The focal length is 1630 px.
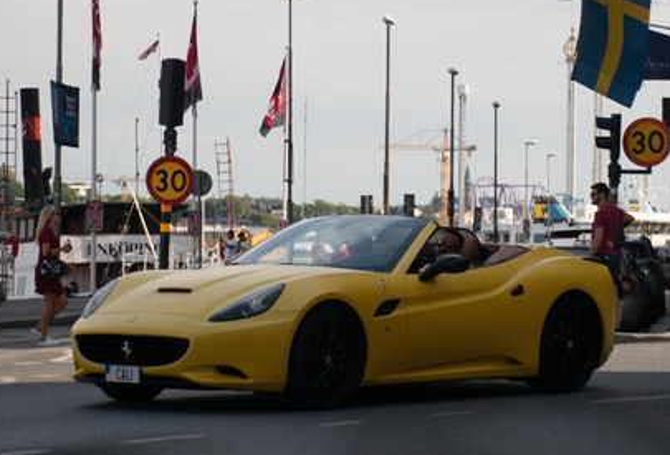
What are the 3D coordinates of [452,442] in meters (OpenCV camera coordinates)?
(0.69, 1.26, 9.53)

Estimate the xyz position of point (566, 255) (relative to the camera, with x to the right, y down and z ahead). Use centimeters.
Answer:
(191, 23, 1339)

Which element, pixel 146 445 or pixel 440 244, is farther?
pixel 440 244

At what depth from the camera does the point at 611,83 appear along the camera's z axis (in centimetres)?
2826

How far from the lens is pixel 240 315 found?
35.4 ft

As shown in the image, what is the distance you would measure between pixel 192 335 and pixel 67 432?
121 centimetres

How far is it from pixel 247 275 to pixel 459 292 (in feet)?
5.64

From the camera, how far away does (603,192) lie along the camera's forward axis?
20258mm

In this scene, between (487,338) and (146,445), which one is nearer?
(146,445)

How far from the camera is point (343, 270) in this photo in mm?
11574

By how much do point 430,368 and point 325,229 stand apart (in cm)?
140

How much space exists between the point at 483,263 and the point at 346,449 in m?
3.92

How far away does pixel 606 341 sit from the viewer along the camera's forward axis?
527 inches

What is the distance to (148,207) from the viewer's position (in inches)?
2868

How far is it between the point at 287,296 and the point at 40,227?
1084cm

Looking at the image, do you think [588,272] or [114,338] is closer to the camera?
[114,338]

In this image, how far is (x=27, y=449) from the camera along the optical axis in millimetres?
8870

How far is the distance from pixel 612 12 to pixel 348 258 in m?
18.1

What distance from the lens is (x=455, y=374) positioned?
1217 cm

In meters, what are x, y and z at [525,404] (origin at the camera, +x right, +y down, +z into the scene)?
(1.42, 1.32, 12.14)

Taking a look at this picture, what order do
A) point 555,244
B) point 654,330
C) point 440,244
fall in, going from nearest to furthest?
point 440,244
point 654,330
point 555,244

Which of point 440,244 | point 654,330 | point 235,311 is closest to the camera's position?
point 235,311

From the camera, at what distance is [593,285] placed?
43.3ft
